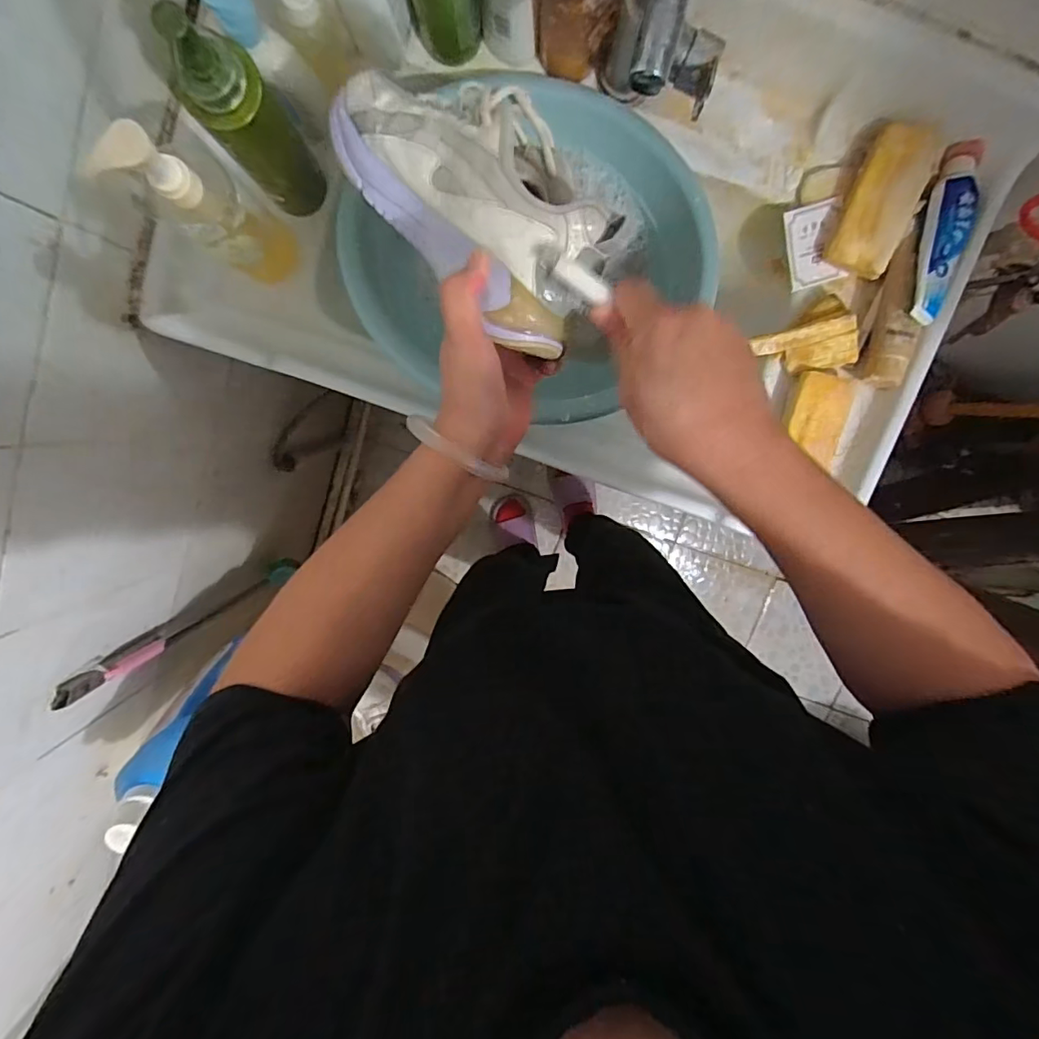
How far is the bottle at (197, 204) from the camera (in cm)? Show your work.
Edges: (95, 140), (299, 264)
Physical size ≈ 20.7 cm
Size in the image = √((299 − 95)² + (264 − 140)²) = 239 px
Focal length ≈ 520 px
Distance = focal length × physical size / size in the image = 520 × 20.7 / 239 = 45.0 cm
